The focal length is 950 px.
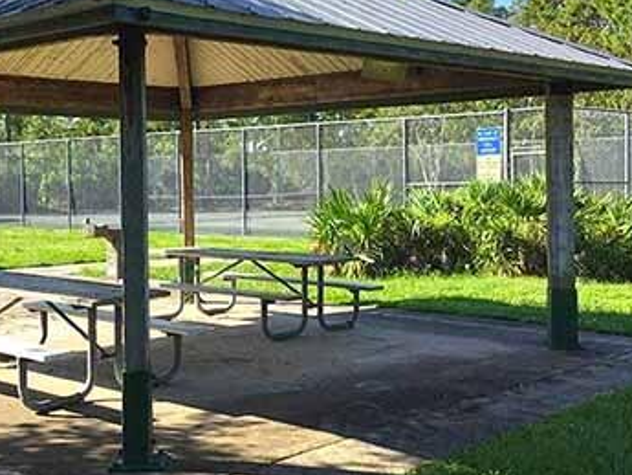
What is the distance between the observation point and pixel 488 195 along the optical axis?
1390 centimetres

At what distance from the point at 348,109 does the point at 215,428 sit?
4820mm

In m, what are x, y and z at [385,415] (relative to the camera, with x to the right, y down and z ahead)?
(0.43, 1.11, 6.09)

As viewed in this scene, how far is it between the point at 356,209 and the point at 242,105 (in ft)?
11.1

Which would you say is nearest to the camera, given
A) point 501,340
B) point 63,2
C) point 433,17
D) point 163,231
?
point 63,2

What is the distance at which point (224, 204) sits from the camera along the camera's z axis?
21.7 meters

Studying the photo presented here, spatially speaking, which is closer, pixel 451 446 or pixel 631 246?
pixel 451 446

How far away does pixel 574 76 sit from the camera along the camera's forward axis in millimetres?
7627

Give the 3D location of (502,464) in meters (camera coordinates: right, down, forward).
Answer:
(0.93, 1.14, 4.94)

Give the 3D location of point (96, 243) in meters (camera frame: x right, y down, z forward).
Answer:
(-4.63, 0.12, 19.84)

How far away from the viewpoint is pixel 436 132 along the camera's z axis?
62.0ft

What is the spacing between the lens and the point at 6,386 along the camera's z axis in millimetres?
6919

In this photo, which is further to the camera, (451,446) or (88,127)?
(88,127)

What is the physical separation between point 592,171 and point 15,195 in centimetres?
1547

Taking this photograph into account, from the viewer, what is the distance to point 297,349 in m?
8.26

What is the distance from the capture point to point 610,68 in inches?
309

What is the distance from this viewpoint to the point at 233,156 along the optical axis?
21325 millimetres

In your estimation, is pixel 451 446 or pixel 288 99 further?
pixel 288 99

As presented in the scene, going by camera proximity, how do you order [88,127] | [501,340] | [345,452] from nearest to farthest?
[345,452] → [501,340] → [88,127]

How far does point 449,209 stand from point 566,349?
6.20 meters

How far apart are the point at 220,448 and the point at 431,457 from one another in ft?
3.79

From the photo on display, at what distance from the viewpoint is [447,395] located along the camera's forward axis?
661cm

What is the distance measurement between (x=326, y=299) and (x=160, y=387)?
185 inches
